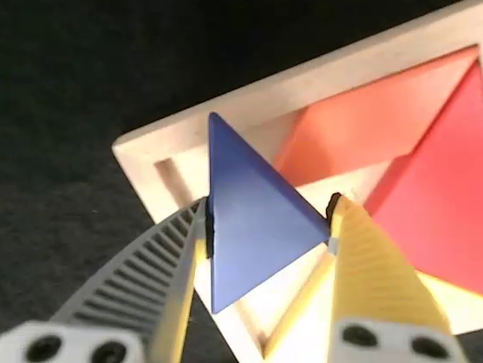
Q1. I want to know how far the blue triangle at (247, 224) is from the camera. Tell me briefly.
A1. Estimated at 10.9 cm.

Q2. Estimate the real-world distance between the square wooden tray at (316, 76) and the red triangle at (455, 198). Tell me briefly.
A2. 6.3 cm or so.

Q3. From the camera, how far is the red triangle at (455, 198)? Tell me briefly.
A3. Its depth is about 12.9 cm.

